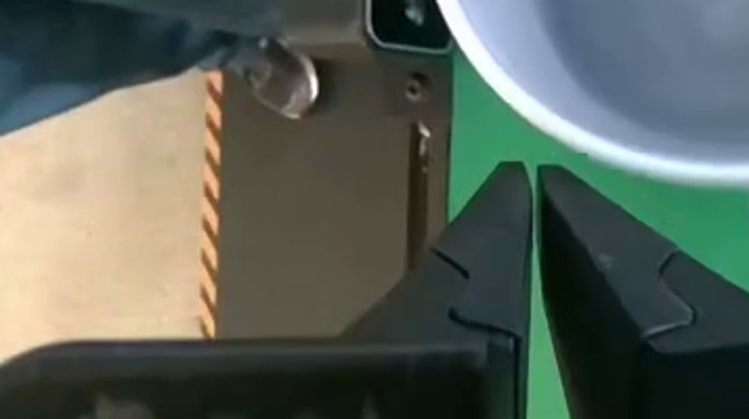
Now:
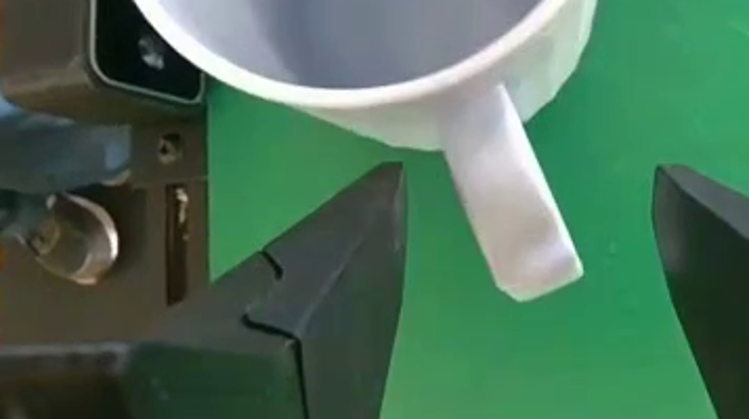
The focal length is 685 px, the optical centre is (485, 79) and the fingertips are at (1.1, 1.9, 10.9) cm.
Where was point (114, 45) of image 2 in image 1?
[384, 4]
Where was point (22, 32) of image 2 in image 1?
out of view
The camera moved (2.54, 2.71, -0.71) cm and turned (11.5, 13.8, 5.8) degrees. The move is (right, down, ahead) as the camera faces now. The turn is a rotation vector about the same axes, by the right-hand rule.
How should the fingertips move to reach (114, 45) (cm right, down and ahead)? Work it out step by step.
Same point in image 1: (384, 4)
Lens distortion: small
With the camera's turn undone = (384, 4) rotated by (-11.5, -13.8, -5.8) degrees = (205, 162)
Disparity in y = 162 - 45 = 117 px
Pixels from centre = 162 - 79 = 83 px
Depth = (focal length * move down - pixels from centre * move ahead) / disparity = (685 * 2.71 - 83 * (-0.71)) / 117 = (1856.35 - (-58.93)) / 117 = 1915.28 / 117 = 16.4 cm
Right of the camera = (x - centre x) * depth / focal length = (114 - 485) * 16.4 / 685 = -8.9 cm
Down from the camera = (y - centre y) * depth / focal length = (45 - 79) * 16.4 / 685 = -0.8 cm
Offset = (right, down, depth) - fingertips = (-8.9, -0.8, 16.4) - (1.1, 1.9, 10.9) = (-10.0, -2.7, 5.5) cm
Is that point where the fingertips would close? no
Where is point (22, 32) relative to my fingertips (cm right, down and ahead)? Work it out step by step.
Same point in image 1: out of view, so can't triangulate
Depth: about 15.7 cm
Right of the camera: about -10.8 cm
Down from the camera: about -1.1 cm
Offset = (right, down, depth) - fingertips = (-10.8, -1.1, 15.7) - (1.1, 1.9, 10.9) = (-11.9, -3.0, 4.8) cm
Is that point where the fingertips would close? no
